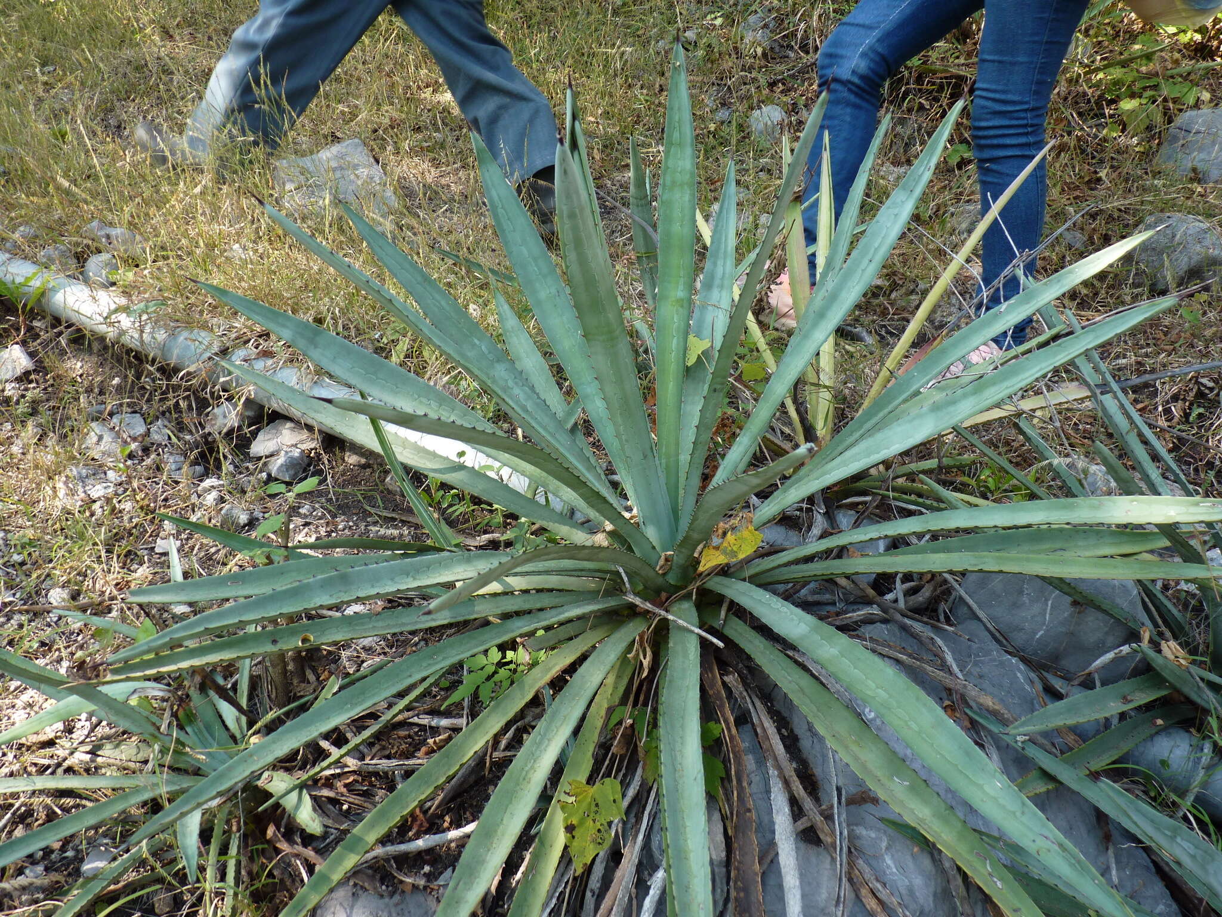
The flat gray rock @ 1056,619 — depth? In cm, please. A rough figure will do. Format: JSON
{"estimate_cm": 133}
What's the range from the camera to the fallen branch @ 419,844? In cm, please. A rough figure will do. Format: JSON
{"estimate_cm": 122}
the camera and the long pointed leaf @ 347,708 more than 200 cm apart? Format: JSON
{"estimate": false}
Give the 3D distance separating the point at 449,33 and the pink shoe @ 969,361. In cm, please. A rough figure will do. Format: JSON
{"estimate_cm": 145}
Say the depth of the pink shoe @ 969,361. In cm, please. A rough figure will do. Format: JSON
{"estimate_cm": 178}
Compared to the point at 12,588, how much farther from the lens is the point at 76,207? In cm, please. A rough figure will do. Format: JSON
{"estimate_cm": 64}
Of the point at 944,685 and the point at 449,33, which lies nearer to the camera? Format: JSON
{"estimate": "point at 944,685"}
How far apart, point to point, are the fallen branch @ 419,844 and the flat gray rock @ 1056,619? In cm, please. A rough figure will do. Format: JSON
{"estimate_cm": 87}
